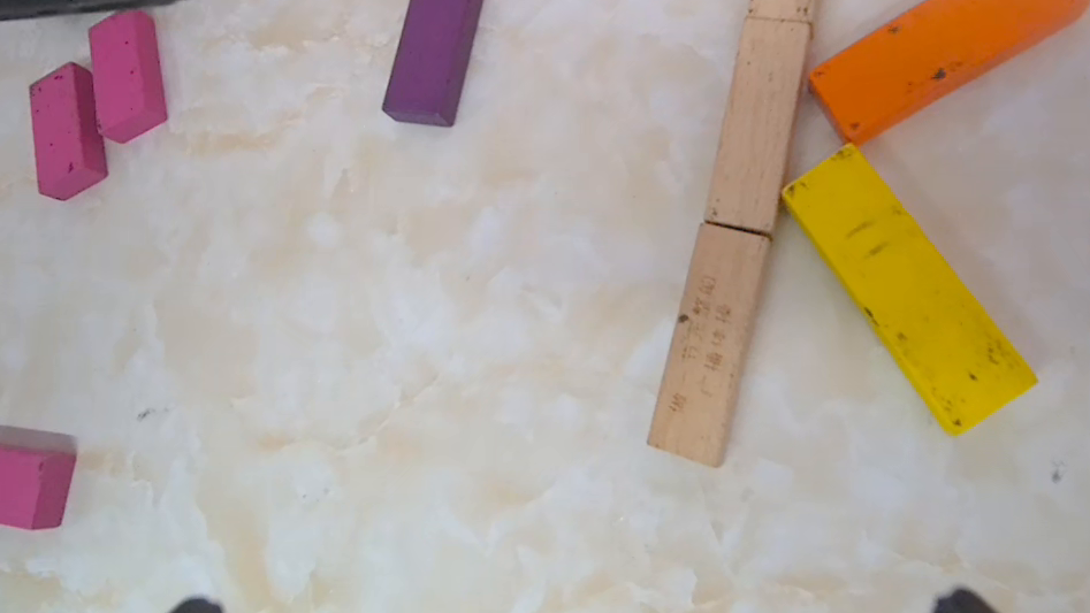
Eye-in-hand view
If you sort the magenta painted block at (68, 138) and the yellow block at (966, 368) by negative x ascending, which is at index 0, the yellow block at (966, 368) or the magenta painted block at (68, 138)?
=> the yellow block
Counting sideways only, which of the magenta painted block at (68, 138) or the yellow block at (966, 368) sits farther from the right side of the frame?
=> the magenta painted block
Would it be a mistake to say the yellow block at (966, 368) is farther from the camera than the magenta painted block at (68, 138)?
=> yes
